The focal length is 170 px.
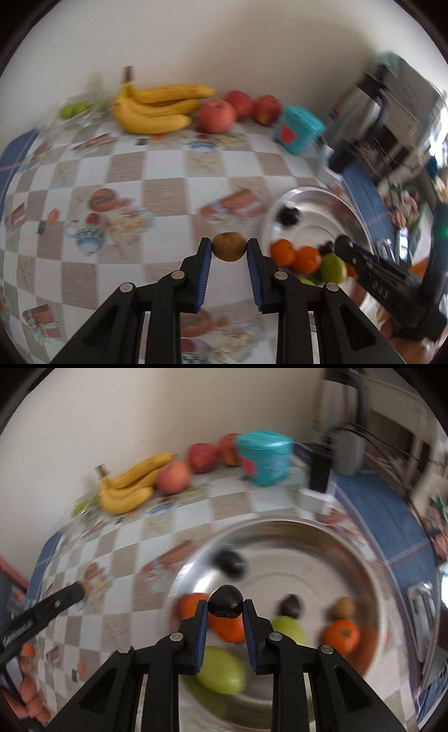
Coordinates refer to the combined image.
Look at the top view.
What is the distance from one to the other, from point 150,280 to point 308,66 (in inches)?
23.67

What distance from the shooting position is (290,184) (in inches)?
11.89

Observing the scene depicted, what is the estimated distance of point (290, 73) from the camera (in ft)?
1.202

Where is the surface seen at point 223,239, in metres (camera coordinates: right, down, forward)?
(-0.002, 0.030, 0.121)

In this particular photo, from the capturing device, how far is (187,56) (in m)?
0.290

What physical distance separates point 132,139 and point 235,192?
21.7cm

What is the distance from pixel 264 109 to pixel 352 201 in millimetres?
300

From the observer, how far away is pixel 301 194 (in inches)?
10.16

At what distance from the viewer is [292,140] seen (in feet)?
1.098

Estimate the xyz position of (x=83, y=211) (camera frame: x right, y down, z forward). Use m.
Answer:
(-0.210, 0.021, 0.187)

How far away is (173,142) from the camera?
293mm

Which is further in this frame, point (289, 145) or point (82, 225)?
point (289, 145)

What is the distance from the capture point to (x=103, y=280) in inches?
6.01

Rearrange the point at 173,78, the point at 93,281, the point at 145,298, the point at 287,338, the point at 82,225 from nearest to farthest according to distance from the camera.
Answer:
1. the point at 287,338
2. the point at 145,298
3. the point at 93,281
4. the point at 82,225
5. the point at 173,78

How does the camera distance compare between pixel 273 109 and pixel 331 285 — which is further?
pixel 273 109

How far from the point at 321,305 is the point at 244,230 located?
0.174m

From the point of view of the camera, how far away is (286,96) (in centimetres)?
42.9
